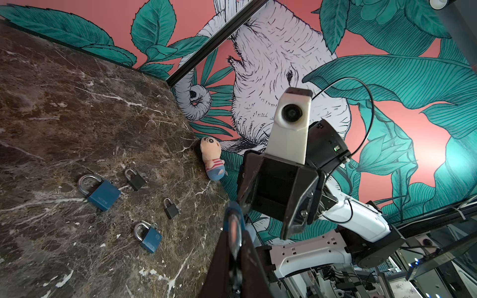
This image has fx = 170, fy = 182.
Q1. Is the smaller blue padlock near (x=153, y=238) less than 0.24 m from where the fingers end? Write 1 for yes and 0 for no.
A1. 0

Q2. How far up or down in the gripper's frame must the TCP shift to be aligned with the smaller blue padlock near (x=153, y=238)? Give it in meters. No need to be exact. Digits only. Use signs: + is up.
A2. -0.24

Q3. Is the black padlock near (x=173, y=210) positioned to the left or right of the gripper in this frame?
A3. left

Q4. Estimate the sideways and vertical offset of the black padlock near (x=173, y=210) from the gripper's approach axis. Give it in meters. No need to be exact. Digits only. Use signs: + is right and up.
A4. (-0.16, -0.26)

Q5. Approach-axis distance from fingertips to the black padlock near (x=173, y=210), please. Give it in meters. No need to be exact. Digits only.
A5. 0.27

